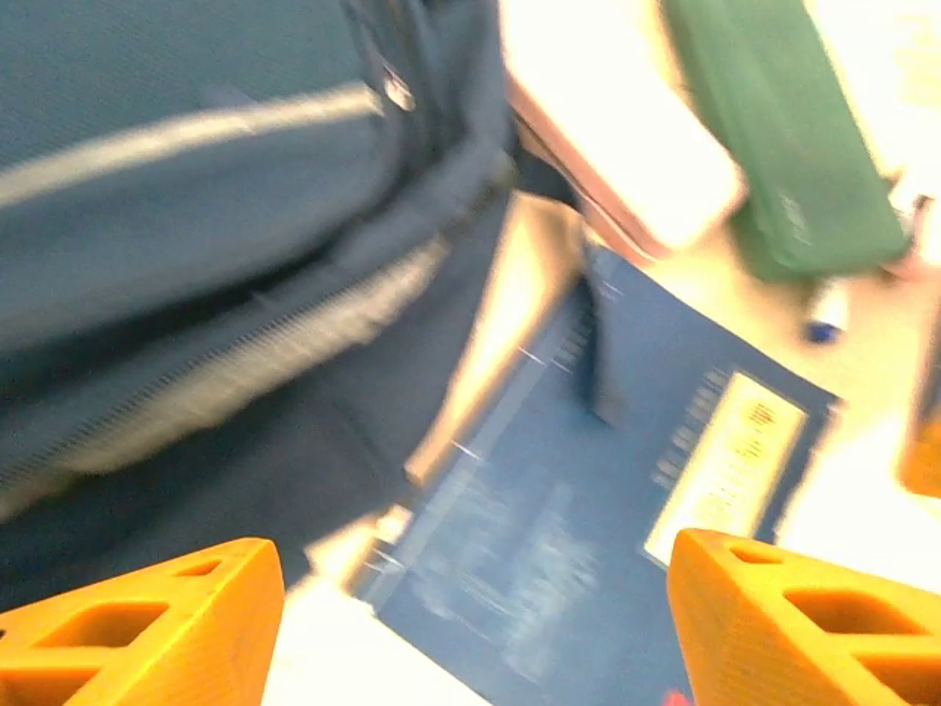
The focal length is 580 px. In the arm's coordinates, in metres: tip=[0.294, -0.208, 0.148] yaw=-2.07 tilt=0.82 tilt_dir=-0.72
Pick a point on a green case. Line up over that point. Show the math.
Green case: at (818, 216)
Going straight down, the gripper lands at: (388, 552)
Gap right in the picture: about 0.186 m
Gap up in the picture: about 0.147 m
Picture right, in the arm's axes = (cos(yaw), sin(yaw)) = (cos(-2.07), sin(-2.07)) = (-0.479, -0.878)
Picture up, in the arm's axes = (-sin(yaw), cos(yaw)) = (0.878, -0.479)
Move = gap right * picture right + gap up * picture up = 0.186 * (-0.479, -0.878) + 0.147 * (0.878, -0.479) = (0.040, -0.234) m
Goal = tip + move = (0.294, -0.208) + (0.040, -0.234) = (0.334, -0.442) m
Length of the move = sqrt(0.040^2 + (-0.234)^2) = 0.237 m
Already lined up (within 0.02 m)? 0.237 >= 0.02, so no
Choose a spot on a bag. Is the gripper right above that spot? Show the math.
Bag: at (256, 191)
Going straight down, the gripper lands at: (388, 552)
Gap right in the picture: about -0.053 m
Gap up in the picture: about 0.104 m
Picture right, in the arm's axes = (cos(yaw), sin(yaw)) = (cos(-2.07), sin(-2.07)) = (-0.479, -0.878)
Picture up, in the arm's axes = (-sin(yaw), cos(yaw)) = (0.878, -0.479)
Move = gap right * picture right + gap up * picture up = -0.053 * (-0.479, -0.878) + 0.104 * (0.878, -0.479) = (0.117, -0.003) m
Goal = tip + move = (0.294, -0.208) + (0.117, -0.003) = (0.411, -0.211) m
Length of the move = sqrt(0.117^2 + (-0.003)^2) = 0.117 m
Lined up (within 0.02 m)? 0.117 >= 0.02, so no
